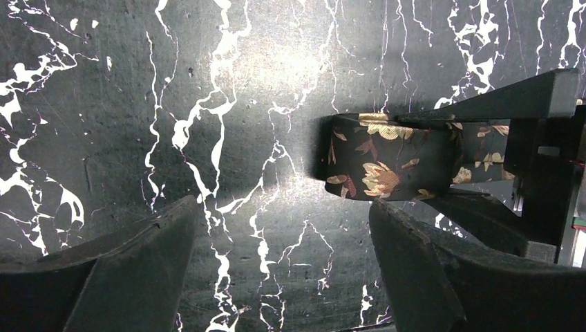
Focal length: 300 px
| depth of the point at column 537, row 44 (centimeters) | 26.9 |
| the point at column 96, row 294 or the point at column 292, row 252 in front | point at column 96, row 294 |
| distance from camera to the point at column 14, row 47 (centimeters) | 18.0 |
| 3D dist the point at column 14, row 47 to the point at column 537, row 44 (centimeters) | 40.6 |
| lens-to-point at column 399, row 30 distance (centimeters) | 23.6 |
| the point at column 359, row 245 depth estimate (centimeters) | 26.6 |
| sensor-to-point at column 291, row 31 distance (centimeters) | 21.7 |
